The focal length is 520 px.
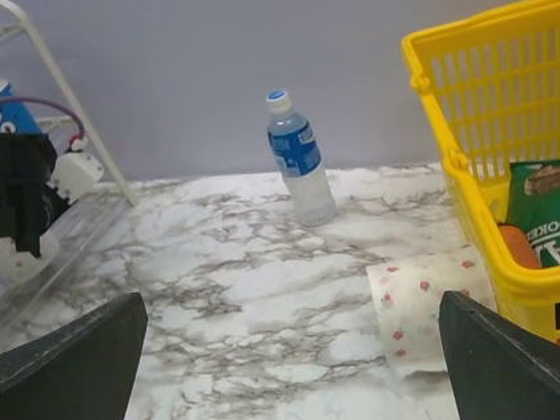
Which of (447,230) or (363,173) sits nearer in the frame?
(447,230)

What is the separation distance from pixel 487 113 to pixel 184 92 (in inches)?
20.00

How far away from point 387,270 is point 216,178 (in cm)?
54.4

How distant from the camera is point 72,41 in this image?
93.6 cm

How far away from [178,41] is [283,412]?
0.604 m

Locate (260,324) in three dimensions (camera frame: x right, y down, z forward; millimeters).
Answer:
(-25, 149, 672)

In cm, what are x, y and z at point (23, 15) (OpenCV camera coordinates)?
(-38.1, -28.9, 80.9)

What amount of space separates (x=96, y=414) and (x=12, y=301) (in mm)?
877

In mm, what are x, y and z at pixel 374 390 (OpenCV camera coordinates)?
(101, 194, 546)

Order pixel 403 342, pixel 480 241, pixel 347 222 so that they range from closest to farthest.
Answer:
1. pixel 480 241
2. pixel 403 342
3. pixel 347 222

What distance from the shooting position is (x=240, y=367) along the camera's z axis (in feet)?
2.053

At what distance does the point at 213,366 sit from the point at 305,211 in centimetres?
26.9

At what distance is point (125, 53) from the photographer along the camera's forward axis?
91.6 centimetres

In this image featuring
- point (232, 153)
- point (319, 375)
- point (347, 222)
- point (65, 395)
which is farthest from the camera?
point (232, 153)

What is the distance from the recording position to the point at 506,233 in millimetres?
544

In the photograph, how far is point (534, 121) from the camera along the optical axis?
0.686 metres

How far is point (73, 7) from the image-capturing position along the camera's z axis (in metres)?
0.891

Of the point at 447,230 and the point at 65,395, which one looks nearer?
the point at 65,395

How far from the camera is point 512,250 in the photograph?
20.47 inches

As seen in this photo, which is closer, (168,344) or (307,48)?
(168,344)

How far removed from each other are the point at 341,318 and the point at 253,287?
0.149m

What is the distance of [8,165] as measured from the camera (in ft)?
2.021

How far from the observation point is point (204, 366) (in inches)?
25.42
